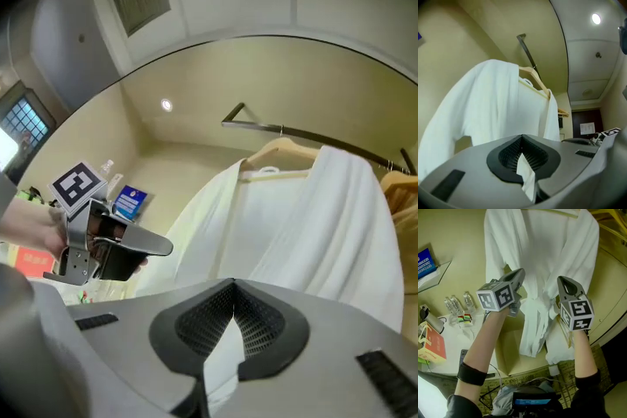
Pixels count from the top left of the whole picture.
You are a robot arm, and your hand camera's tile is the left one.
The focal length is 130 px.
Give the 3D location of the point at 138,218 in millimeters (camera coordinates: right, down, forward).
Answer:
(-381, 51, 700)

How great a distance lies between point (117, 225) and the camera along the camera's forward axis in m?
0.16

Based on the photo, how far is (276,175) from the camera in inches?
10.77

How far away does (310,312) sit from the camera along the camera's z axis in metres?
0.05

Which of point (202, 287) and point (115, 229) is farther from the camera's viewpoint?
point (115, 229)

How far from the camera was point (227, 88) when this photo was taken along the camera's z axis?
1.522 feet

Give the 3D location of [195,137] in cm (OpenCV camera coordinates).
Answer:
(-9.9, -47.1, 83.6)

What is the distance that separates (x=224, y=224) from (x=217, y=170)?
488 mm

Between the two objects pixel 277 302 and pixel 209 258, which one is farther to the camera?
pixel 209 258

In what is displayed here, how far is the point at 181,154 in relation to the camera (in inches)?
33.88

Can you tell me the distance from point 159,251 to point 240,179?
0.843 feet

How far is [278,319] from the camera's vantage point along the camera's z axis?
52mm

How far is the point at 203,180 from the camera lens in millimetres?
692

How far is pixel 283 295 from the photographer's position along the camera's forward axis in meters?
0.07

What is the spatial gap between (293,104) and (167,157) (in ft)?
2.63

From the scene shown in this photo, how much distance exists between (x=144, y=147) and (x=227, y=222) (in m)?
1.09

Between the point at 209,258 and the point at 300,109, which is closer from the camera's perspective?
the point at 209,258

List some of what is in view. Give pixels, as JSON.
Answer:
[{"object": "hanger", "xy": [284, 146]}]
